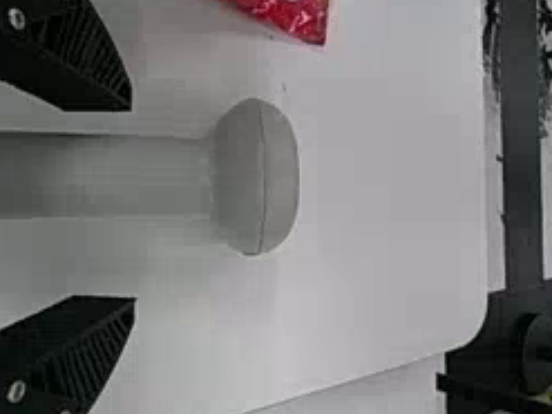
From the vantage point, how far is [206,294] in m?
0.255

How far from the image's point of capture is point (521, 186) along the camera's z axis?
1942mm

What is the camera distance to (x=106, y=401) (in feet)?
0.736

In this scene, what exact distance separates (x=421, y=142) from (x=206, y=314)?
0.682 ft

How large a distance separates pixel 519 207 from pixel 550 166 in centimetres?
34.7

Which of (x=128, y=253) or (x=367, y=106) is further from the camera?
(x=367, y=106)

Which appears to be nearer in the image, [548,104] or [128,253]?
[128,253]

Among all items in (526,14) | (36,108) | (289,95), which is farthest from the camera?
(526,14)

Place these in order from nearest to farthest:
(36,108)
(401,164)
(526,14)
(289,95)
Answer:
(36,108), (289,95), (401,164), (526,14)

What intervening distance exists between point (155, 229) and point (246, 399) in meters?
0.108

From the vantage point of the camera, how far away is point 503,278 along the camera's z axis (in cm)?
184.9

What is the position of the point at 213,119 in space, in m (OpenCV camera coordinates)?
(-0.033, -0.046, 0.258)

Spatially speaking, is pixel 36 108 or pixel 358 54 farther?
pixel 358 54

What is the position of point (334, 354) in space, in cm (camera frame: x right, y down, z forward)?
(3.7, 9.3, 30.5)

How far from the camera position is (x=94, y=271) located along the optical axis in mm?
223

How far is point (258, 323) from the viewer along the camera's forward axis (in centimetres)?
27.3

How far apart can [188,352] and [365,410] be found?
0.195m

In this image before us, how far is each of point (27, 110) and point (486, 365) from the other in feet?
6.237

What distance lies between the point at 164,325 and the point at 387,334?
0.165m

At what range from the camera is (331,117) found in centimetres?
30.8

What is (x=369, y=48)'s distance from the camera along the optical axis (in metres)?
0.329

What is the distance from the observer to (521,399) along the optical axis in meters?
1.218

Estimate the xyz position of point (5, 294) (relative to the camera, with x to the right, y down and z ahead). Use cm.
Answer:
(-11.0, 3.6, 20.3)
